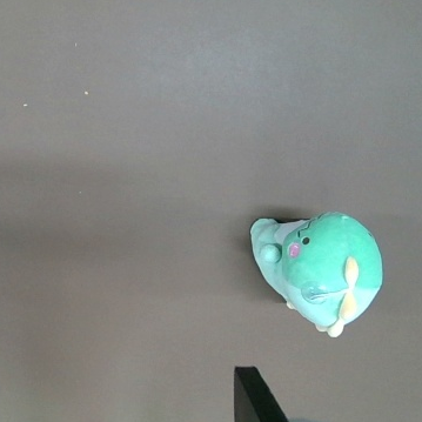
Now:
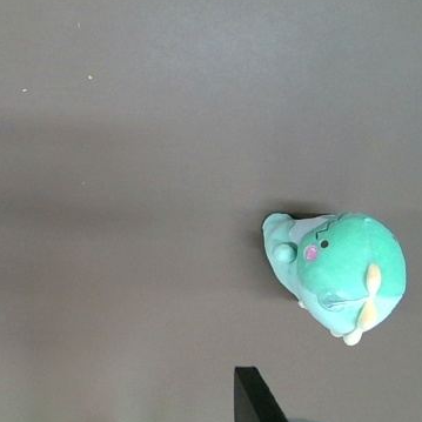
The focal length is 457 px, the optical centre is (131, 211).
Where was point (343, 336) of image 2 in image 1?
[327, 330]
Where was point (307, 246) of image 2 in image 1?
[290, 244]
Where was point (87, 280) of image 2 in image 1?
[84, 285]
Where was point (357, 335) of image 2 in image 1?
[340, 327]
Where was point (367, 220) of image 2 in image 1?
[344, 217]
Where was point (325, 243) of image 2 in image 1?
[306, 240]
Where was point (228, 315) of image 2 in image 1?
[220, 318]
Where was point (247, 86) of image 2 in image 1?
[232, 99]
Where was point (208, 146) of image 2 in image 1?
[197, 155]
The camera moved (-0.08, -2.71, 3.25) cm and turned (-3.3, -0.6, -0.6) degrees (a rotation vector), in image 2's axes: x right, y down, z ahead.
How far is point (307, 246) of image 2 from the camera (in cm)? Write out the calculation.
In image 1: (290, 244)
Lens distortion: small
Without the rotation = (290, 244) rotated by (3.3, 0.6, 0.6) degrees = (295, 219)
Disparity in y = 219 - 246 = -27 px
Pixels from centre = 219 - 211 = 8 px
Depth = (focal length * move down - pixels from centre * move ahead) / disparity = (457 * (-2.71) - 8 * 3.25) / (-27) = (-1238.47 - 26) / (-27) = -1264.47 / (-27) = 46.8 cm
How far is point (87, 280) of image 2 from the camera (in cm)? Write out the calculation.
In image 1: (84, 285)
Lens distortion: small
Without the rotation = (84, 285) rotated by (3.3, 0.6, 0.6) degrees = (89, 258)
Disparity in y = 258 - 280 = -22 px
Pixels from centre = 258 - 211 = 47 px
Depth = (focal length * move down - pixels from centre * move ahead) / disparity = (457 * (-2.71) - 47 * 3.25) / (-22) = (-1238.47 - 152.75) / (-22) = -1391.22 / (-22) = 63.2 cm
